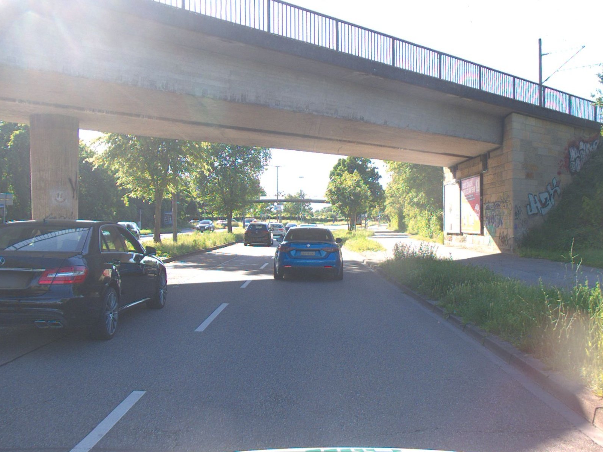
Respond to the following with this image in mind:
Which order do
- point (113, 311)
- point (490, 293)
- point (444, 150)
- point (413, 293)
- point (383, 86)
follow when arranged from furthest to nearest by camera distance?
1. point (444, 150)
2. point (383, 86)
3. point (413, 293)
4. point (490, 293)
5. point (113, 311)

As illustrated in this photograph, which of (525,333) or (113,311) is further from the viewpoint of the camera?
(113,311)

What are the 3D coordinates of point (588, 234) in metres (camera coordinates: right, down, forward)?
(10.34, 0.30, 21.58)

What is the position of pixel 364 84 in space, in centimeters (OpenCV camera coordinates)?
(200, -430, 1933)

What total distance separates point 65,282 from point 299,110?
12194 mm

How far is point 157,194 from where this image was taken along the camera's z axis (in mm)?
33649

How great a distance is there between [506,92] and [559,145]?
5.05 m

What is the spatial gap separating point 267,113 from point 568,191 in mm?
15905

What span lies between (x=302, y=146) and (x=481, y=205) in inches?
357

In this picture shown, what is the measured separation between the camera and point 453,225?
1341 inches

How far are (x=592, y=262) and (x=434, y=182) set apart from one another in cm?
2395

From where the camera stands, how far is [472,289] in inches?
412

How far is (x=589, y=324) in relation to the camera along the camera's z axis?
6679mm

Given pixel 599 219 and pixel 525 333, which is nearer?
pixel 525 333

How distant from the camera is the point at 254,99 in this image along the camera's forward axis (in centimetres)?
1676

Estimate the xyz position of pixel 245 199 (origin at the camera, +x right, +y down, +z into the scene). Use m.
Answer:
(-5.00, -2.27, 54.61)

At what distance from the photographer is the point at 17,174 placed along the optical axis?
5654 centimetres

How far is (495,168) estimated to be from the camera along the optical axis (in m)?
26.6

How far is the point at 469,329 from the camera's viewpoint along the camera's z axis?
27.9 ft

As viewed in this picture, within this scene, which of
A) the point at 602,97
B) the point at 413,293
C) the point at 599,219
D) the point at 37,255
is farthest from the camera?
the point at 599,219

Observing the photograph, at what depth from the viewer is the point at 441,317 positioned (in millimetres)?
9947

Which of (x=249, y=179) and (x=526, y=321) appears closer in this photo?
(x=526, y=321)

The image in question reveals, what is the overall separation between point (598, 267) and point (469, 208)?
550 inches
